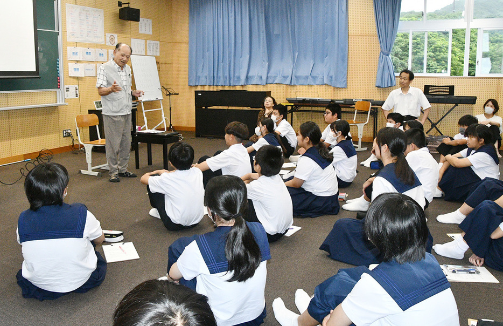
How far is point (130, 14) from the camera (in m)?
7.461
